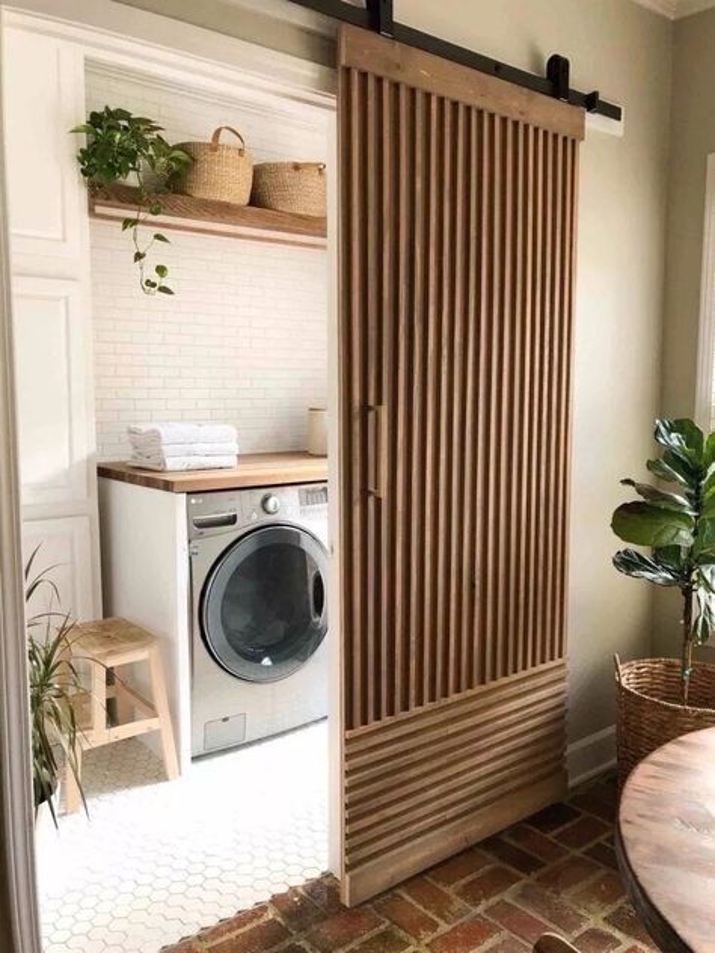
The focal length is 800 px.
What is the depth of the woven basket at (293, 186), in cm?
352.0
